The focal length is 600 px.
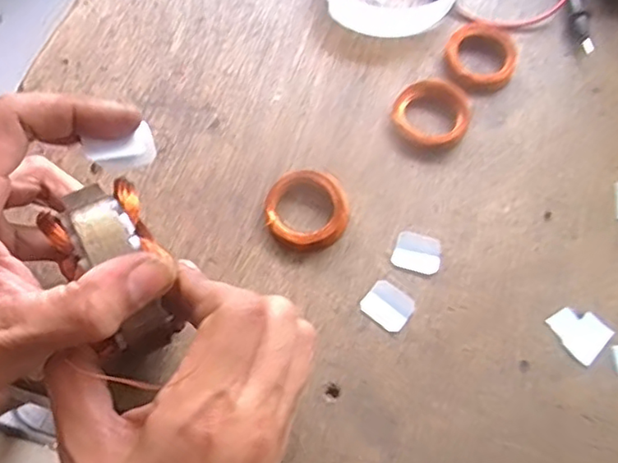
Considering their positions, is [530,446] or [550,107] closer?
[530,446]

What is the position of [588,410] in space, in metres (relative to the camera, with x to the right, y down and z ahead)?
(0.137, 0.087, 0.293)

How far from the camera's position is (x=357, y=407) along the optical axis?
28.9 centimetres

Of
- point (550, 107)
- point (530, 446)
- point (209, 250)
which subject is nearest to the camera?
point (530, 446)

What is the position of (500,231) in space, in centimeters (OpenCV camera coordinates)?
(10.7, 0.0, 33.4)

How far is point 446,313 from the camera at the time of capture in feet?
1.021

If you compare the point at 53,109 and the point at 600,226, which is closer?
the point at 53,109

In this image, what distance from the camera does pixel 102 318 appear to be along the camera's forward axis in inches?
8.22

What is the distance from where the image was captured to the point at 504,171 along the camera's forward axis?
0.350 m

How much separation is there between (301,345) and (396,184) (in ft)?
0.439

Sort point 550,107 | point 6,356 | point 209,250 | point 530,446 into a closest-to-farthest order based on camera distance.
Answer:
point 6,356 < point 530,446 < point 209,250 < point 550,107

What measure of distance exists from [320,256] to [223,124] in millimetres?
102

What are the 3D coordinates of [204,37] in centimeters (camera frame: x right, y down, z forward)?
(-6.7, -12.4, 38.3)

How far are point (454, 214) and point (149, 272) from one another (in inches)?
7.25

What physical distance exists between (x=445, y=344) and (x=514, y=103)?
16.3 centimetres

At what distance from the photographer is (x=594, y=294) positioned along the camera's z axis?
0.319m

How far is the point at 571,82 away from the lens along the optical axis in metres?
0.382

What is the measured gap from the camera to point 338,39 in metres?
0.386

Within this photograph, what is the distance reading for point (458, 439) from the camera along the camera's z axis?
284 mm

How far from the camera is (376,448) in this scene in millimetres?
281

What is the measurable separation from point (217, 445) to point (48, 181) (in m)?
0.147

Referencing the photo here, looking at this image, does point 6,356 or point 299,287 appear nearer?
point 6,356

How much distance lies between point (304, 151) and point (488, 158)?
109 mm
